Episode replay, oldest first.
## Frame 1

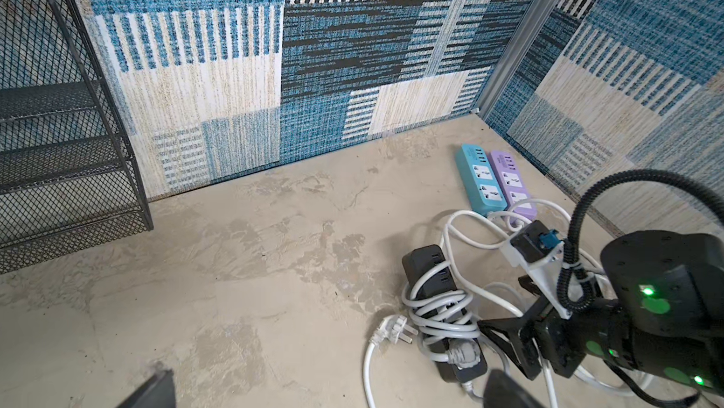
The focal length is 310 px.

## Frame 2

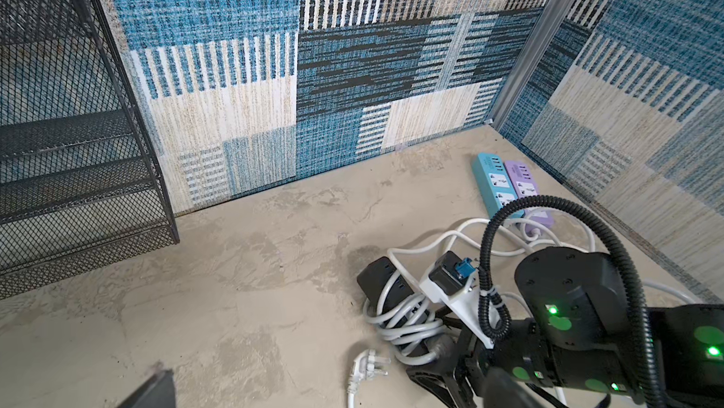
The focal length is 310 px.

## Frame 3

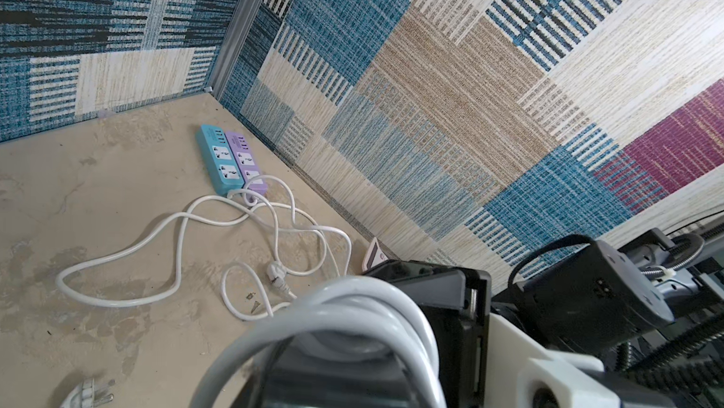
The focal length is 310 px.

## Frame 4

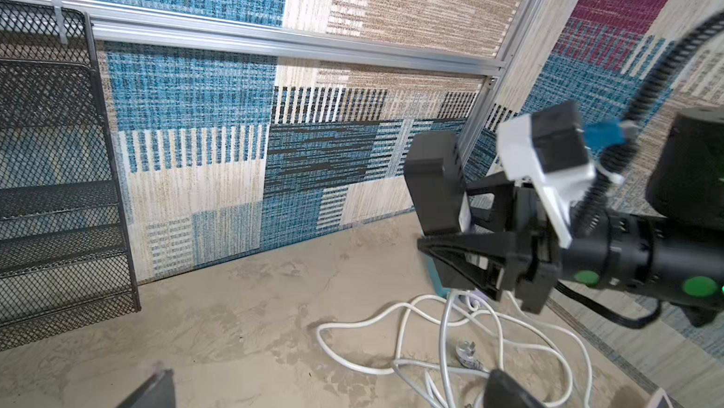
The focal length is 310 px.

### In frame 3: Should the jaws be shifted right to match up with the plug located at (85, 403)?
no

